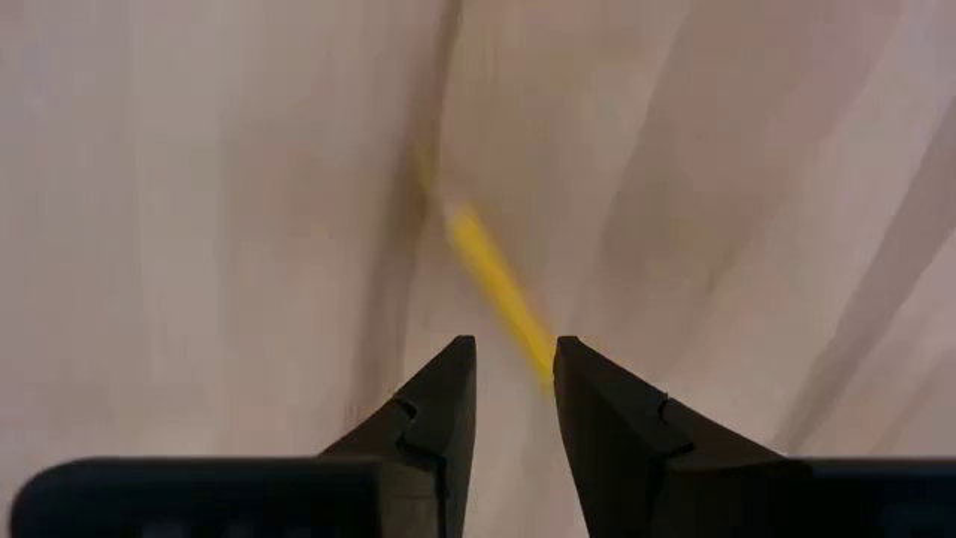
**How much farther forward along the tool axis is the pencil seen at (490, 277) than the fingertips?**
19 millimetres or so.

